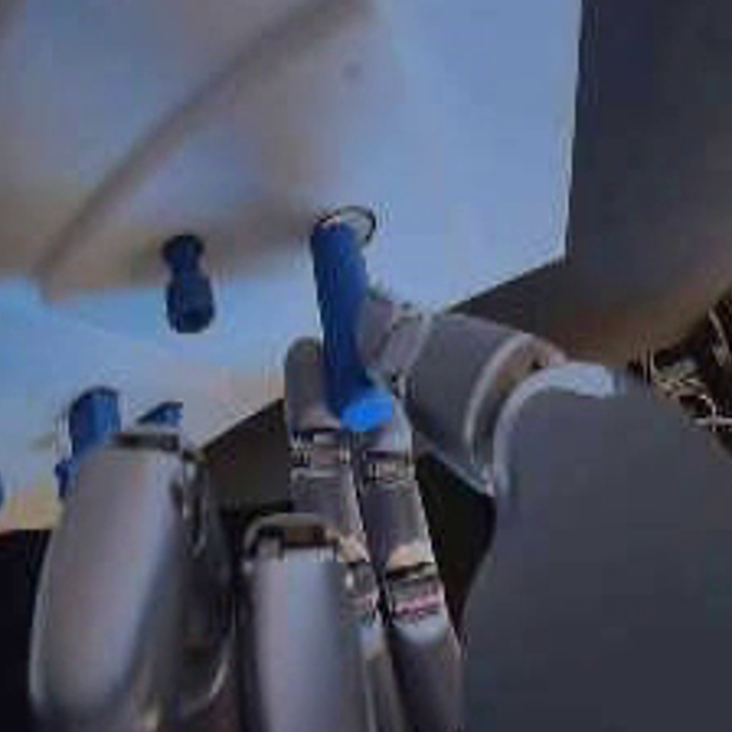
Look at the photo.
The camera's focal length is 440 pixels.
**Question:** Camera distance of the short blue peg near (191, 285)? Don't use digits.
**Answer:** One hundred twenty-two millimetres

**Question:** Camera distance of the surface at (655, 282)? Don't use digits.
**Answer:** Two hundred ninety-one millimetres

**Question:** Camera distance of the surface at (390, 148)? Don't use digits.
**Answer:** One hundred twenty-nine millimetres

**Question:** Camera distance of the surface at (665, 129)? Don't use digits.
**Answer:** One hundred forty-six millimetres

**Question:** Camera distance of the surface at (557, 138)? Don't use digits.
**Answer:** One hundred forty-three millimetres

**Question:** Camera distance of the surface at (498, 279)? Don't use digits.
**Answer:** Two hundred twenty-eight millimetres

**Question:** Find the distance between the surface at (449, 217) and the camera. Don't use digits.
**Answer:** One hundred sixty-eight millimetres

